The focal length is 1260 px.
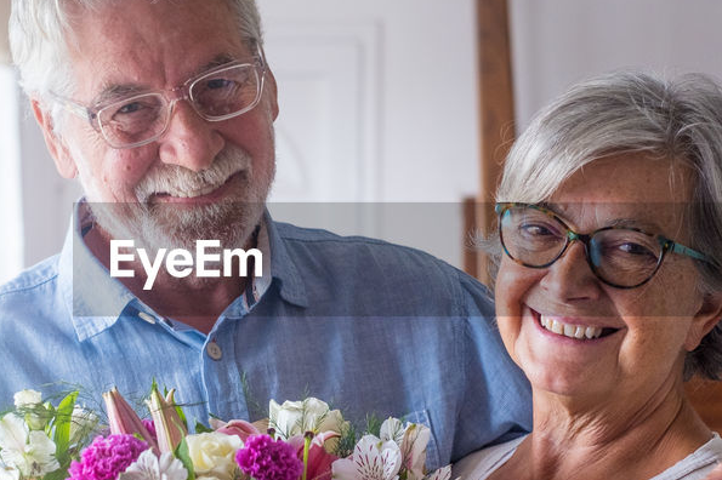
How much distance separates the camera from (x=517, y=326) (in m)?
1.05

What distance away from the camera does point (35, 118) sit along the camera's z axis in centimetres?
116

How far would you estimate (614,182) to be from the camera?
3.29ft

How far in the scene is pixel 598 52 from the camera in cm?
476

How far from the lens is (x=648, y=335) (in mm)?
1022

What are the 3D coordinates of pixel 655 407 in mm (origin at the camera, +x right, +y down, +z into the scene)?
(247, 141, 1067)

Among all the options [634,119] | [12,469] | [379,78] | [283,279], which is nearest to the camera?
[12,469]

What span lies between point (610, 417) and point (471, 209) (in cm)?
220

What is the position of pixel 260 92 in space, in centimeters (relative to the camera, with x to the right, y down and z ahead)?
(-9, -13, 111)

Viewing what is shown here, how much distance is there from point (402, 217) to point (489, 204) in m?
0.09

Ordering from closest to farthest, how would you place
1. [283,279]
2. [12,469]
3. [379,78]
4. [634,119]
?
[12,469]
[634,119]
[283,279]
[379,78]

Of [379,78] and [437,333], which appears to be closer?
[437,333]

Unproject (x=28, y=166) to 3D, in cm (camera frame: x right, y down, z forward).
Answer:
(-112, -25, 421)

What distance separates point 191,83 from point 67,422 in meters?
0.33

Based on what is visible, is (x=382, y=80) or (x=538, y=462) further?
(x=382, y=80)

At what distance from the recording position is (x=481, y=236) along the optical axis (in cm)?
116

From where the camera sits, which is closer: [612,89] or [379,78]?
[612,89]

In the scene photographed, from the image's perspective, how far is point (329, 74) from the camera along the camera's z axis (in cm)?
466

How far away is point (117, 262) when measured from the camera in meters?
1.15

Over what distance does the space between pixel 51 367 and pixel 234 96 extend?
0.96 ft

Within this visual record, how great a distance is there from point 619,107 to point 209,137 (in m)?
0.34

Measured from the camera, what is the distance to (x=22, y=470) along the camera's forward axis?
0.81 meters

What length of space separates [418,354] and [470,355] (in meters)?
0.06
